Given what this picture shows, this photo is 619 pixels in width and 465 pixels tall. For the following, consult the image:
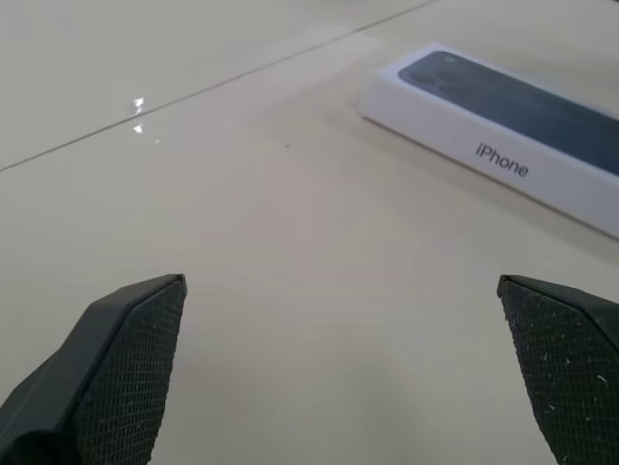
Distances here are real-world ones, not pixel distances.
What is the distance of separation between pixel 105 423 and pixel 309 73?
0.29 metres

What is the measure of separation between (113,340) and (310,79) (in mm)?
273

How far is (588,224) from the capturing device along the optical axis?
0.24 meters

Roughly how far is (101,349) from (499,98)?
0.28 metres

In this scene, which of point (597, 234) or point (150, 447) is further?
point (597, 234)

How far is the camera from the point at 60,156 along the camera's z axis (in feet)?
0.71

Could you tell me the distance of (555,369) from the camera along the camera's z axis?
8.0 cm

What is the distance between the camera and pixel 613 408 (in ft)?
0.22

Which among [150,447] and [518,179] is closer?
[150,447]

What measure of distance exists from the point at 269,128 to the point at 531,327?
198 millimetres

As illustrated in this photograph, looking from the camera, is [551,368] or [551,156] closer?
[551,368]

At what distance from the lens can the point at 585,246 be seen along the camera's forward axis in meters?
0.23

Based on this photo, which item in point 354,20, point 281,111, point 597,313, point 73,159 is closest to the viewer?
point 597,313

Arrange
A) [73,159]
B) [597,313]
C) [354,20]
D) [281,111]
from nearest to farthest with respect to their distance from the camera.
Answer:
[597,313] < [73,159] < [281,111] < [354,20]

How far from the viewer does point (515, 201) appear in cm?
24.9

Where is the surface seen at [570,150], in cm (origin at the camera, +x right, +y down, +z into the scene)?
(13.5, -4.3, 24.4)

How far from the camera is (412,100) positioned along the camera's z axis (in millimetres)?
267

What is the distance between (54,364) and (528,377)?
0.271ft

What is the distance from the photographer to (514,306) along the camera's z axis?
0.10 m

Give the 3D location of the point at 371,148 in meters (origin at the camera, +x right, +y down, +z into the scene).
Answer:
(0.035, -0.047, 0.262)

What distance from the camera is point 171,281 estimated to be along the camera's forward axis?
94 millimetres

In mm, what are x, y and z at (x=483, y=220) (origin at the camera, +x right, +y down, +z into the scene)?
(86, -6, 231)

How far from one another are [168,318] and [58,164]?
158mm
